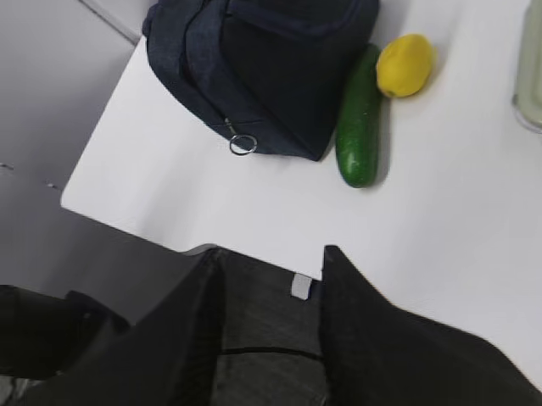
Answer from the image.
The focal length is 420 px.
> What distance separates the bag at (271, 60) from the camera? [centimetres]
~37.4 cm
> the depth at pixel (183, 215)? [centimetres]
~56.7 cm
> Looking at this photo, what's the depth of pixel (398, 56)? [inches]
~15.5 in
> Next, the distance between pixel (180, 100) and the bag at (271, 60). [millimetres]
~121 mm
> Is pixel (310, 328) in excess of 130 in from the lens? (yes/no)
no
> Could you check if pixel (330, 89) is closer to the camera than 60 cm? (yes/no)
yes
